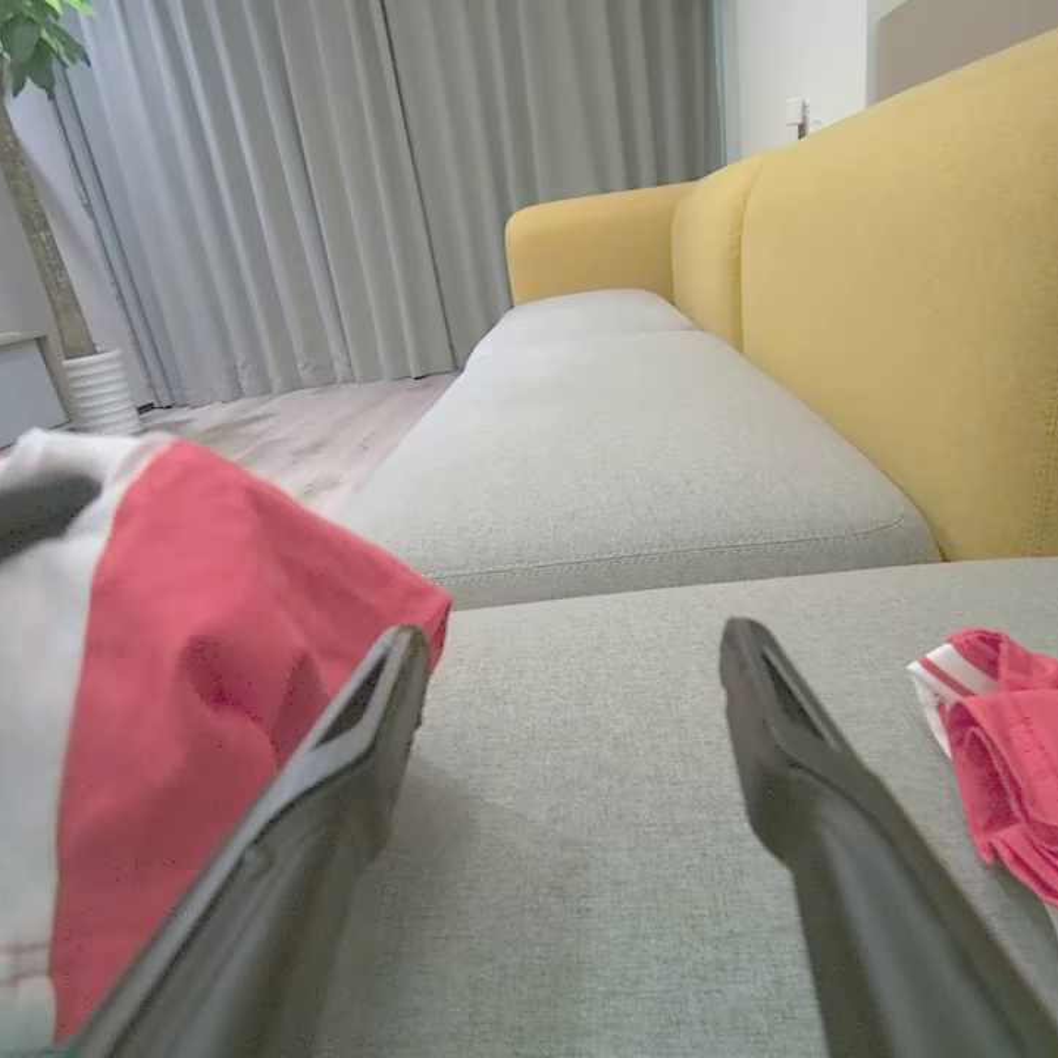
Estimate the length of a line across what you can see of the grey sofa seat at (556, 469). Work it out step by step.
Physical size ≈ 49.1 cm
Edges: (363, 488), (845, 441)
Size in pixels = √((845 − 363)² + (488 − 441)²) = 484 px
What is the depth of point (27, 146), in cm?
288.9
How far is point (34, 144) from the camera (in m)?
2.954
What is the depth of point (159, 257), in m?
3.399
